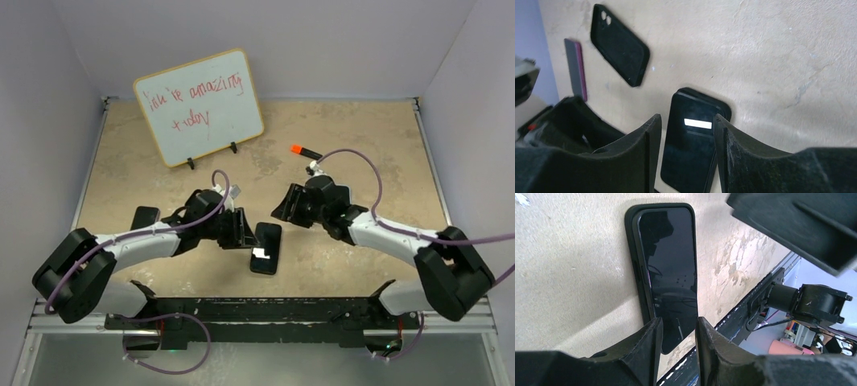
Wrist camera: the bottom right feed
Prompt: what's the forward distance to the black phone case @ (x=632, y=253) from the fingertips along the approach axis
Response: 4.4 cm

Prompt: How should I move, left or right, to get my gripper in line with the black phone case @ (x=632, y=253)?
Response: Left

